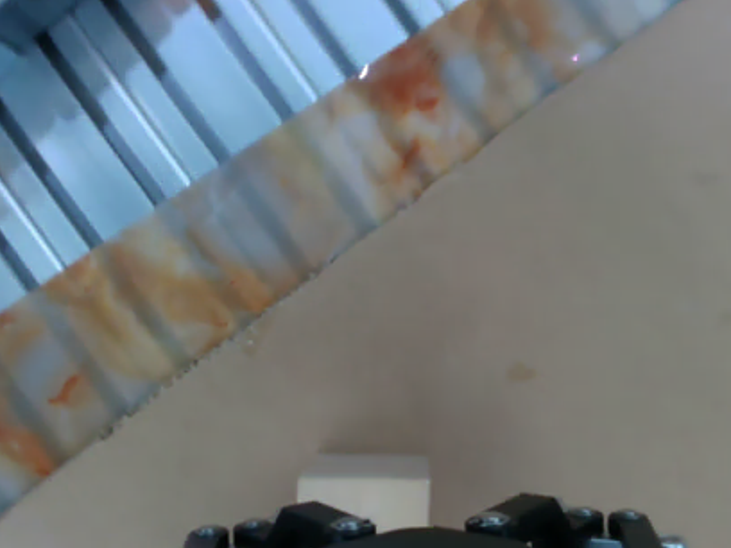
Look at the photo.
Operator: What is the distance between the camera and point (153,489) (millimeters)? No need to be exact.
Robot: 424 millimeters
Operator: Camera distance of point (307,29) (millimeters)? No need to be exact.
Robot: 434 millimeters
Operator: how far away is point (180,491) from the camera in this shot
Answer in millimeters. No need to be exact.
Robot: 423 millimeters
Operator: Any idea how far point (174,70) is from point (180,491) (millimeters)? No need to be exact.
Robot: 219 millimeters
Operator: How far does point (174,70) lie from the point of view of this shot (millimeters)? No need to be exact.
Robot: 437 millimeters
Operator: Tell me the distance from the viewpoint to point (429,283). Answer in millimeters. No need to be exact.
Robot: 418 millimeters
